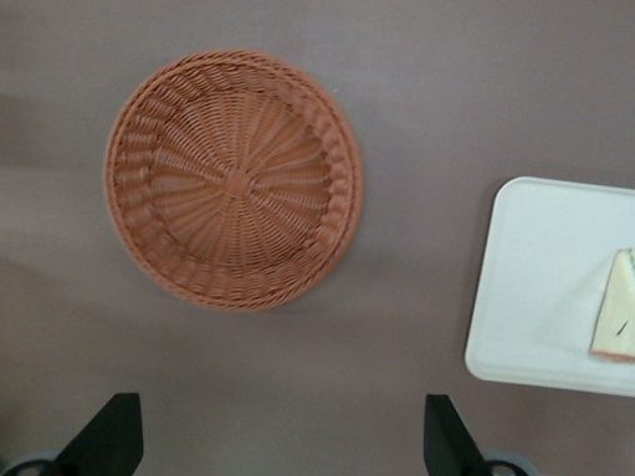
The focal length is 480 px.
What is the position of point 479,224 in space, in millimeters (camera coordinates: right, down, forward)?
(200, -17, 594)

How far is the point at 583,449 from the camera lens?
2.125ft

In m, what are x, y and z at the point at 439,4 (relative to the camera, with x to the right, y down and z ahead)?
(0.139, -0.266, 0.549)

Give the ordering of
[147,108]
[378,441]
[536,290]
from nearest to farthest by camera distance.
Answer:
1. [147,108]
2. [536,290]
3. [378,441]

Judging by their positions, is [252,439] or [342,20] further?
[252,439]

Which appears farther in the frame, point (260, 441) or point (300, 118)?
point (260, 441)

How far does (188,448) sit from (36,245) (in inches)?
13.46

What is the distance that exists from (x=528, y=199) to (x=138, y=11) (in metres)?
0.513

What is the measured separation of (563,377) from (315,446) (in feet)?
1.138

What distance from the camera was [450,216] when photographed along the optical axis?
1.949 feet

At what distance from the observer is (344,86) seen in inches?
22.42

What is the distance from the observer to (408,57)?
0.561 meters

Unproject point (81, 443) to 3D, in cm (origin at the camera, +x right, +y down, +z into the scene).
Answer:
(-5.8, 5.0, 11.7)

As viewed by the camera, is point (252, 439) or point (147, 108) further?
point (252, 439)

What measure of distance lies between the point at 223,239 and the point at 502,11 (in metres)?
0.421

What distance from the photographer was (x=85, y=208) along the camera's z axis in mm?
611

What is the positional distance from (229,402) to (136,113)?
1.278 feet

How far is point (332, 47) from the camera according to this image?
1.844ft

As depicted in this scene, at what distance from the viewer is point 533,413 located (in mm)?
640

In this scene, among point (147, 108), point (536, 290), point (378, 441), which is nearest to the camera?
point (147, 108)

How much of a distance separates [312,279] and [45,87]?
396 mm

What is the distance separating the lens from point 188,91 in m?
0.556

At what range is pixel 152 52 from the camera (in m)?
0.572
